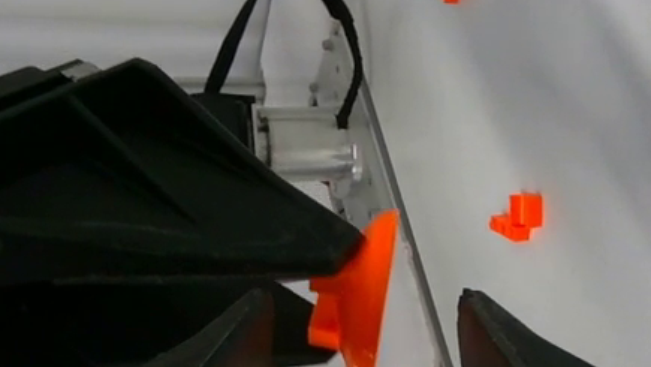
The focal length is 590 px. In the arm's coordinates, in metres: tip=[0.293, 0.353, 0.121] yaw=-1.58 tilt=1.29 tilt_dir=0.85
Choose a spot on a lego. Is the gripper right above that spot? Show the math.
Lego: pixel (362, 298)
Where the gripper would land: (365, 301)
Offset right in the picture ≈ 0.007 m
Offset up in the picture ≈ 0.003 m
Picture right, in the arm's axes = (cos(yaw), sin(yaw)) = (cos(-1.58), sin(-1.58)) = (-0.009, -1.000)
Picture up, in the arm's axes = (-sin(yaw), cos(yaw)) = (1.000, -0.009)
Move = offset right · picture right + offset up · picture up = 0.007 · (-0.009, -1.000) + 0.003 · (1.000, -0.009) = (0.003, -0.007) m
New position = tip + move = (0.293, 0.353) + (0.003, -0.007) = (0.296, 0.346) m
Distance to move = √(0.003² + (-0.007)²) = 0.008 m
Lined up (within 0.02 m)? 0.008 < 0.02, so yes
